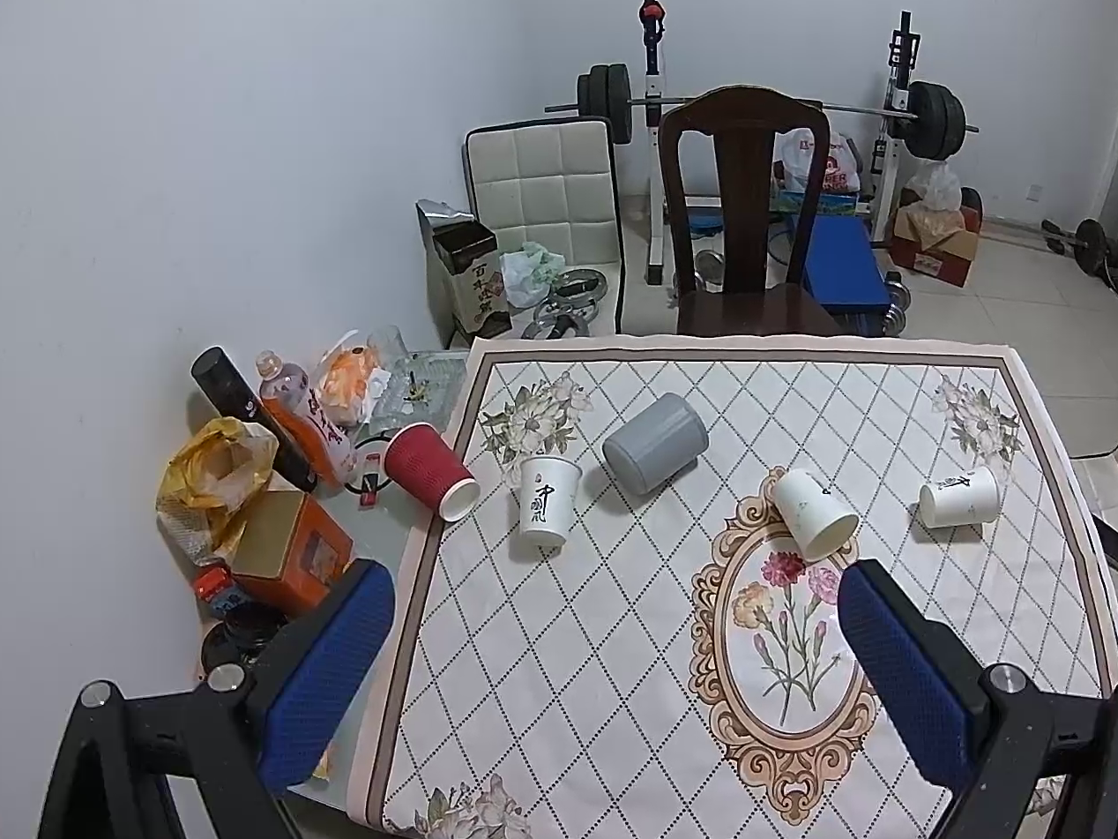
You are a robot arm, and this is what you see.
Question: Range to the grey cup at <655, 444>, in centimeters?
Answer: roughly 61.2 cm

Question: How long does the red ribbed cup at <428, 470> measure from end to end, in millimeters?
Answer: roughly 132 mm

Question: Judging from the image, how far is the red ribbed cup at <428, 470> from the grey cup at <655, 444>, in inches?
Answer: roughly 10.7 in

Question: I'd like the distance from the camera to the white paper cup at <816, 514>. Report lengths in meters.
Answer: roughly 0.537 m

